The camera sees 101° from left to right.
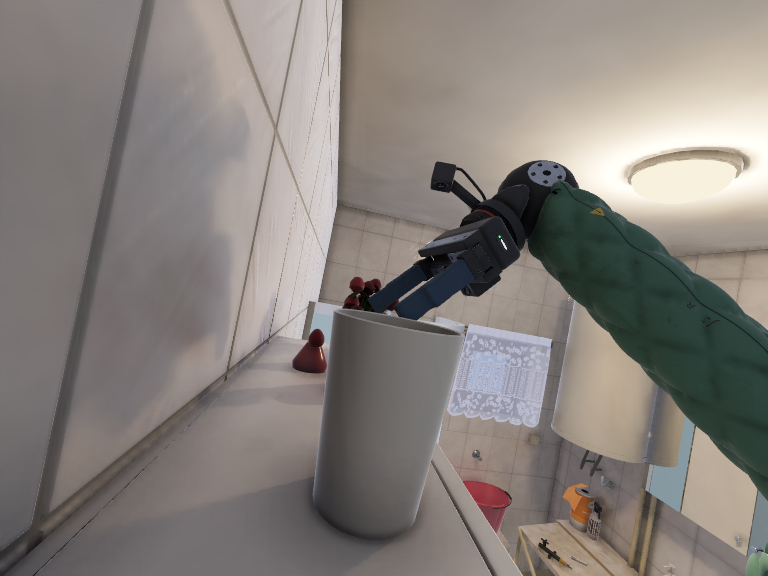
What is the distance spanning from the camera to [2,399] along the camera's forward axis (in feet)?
0.306

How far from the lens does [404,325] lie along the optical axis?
8.40 inches

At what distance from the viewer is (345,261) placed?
6.945ft

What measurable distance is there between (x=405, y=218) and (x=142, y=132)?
206.7 centimetres

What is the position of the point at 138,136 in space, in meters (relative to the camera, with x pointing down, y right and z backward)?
(-0.061, -0.099, -0.128)

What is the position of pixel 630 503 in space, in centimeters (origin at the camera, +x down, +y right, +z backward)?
(122.3, 139.9, -180.4)

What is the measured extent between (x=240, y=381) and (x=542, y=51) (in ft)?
2.573

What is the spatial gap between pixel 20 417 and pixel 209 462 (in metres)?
0.103

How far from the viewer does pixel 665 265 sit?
0.264 meters

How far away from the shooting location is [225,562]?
0.123 m

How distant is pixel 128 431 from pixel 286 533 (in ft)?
0.315

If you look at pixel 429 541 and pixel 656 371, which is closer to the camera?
pixel 429 541

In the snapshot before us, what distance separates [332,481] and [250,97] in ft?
0.861

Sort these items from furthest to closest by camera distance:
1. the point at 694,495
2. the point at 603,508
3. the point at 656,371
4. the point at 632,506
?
the point at 603,508, the point at 632,506, the point at 694,495, the point at 656,371

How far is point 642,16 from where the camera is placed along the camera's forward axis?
0.522 m

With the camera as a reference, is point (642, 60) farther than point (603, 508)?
No

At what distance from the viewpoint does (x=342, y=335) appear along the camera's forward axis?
0.510ft

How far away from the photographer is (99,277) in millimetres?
122

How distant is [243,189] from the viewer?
262 millimetres

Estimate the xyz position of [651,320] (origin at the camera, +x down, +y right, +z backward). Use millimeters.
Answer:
(27, 219, -260)

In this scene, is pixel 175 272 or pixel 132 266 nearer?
pixel 132 266

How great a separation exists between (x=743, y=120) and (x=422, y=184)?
98.3cm

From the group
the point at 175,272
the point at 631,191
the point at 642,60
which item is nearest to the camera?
the point at 175,272
